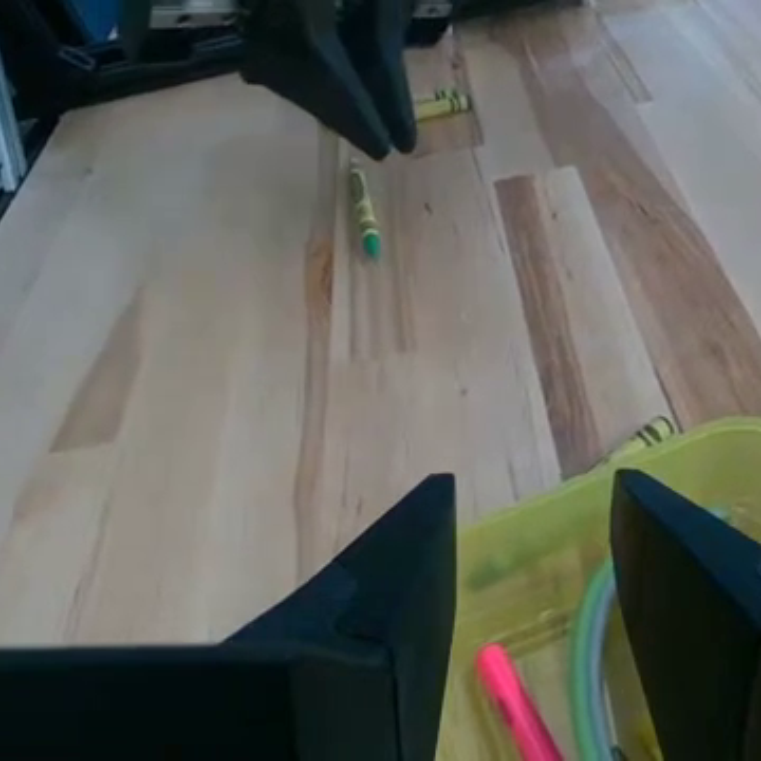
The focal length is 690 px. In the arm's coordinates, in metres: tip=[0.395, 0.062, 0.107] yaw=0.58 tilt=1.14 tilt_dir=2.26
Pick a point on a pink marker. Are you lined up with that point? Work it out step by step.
Pink marker: at (497, 669)
Going straight down, the gripper lands at: (589, 719)
Error right in the image ≈ -0.024 m
Error up in the image ≈ 0.013 m
Image right, in the arm's axes = (cos(yaw), sin(yaw)) = (cos(0.58), sin(0.58)) = (0.836, 0.548)
Image up, in the arm's axes = (-sin(yaw), cos(yaw)) = (-0.548, 0.836)
Move = error right · image right + error up · image up = -0.024 · (0.836, 0.548) + 0.013 · (-0.548, 0.836) = (-0.027, -0.002) m
New position = tip + move = (0.395, 0.062) + (-0.027, -0.002) = (0.368, 0.060) m
Length of the move = √((-0.027)² + (-0.002)²) = 0.027 m
Lined up (within 0.02 m)? 0.027 ≥ 0.02, so no
